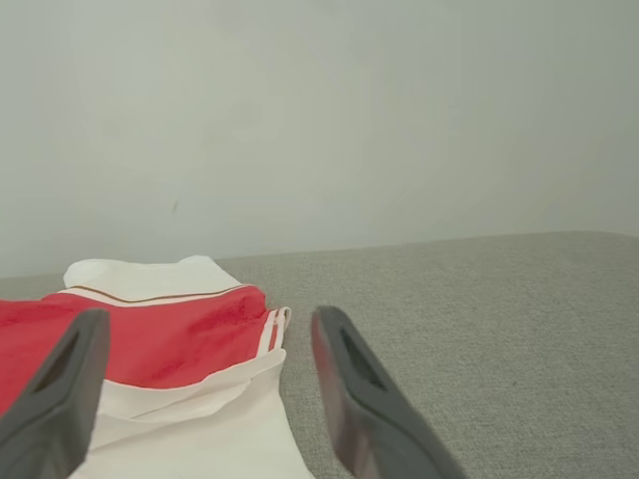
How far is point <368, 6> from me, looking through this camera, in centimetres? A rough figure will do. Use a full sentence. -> In camera coordinates, point <368, 6> has a depth of 52 cm.
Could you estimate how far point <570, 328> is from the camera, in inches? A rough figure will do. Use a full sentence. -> Along the camera's viewing axis, point <570, 328> is 13 in out.
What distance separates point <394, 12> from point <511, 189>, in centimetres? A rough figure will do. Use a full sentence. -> Measured in 3D, the distance from point <394, 12> to point <511, 189> is 23 cm.
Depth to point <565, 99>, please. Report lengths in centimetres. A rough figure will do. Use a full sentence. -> Seen from the camera, point <565, 99> lies at a depth of 57 cm.
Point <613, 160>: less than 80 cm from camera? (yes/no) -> Yes.
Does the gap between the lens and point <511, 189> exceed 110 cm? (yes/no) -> No.
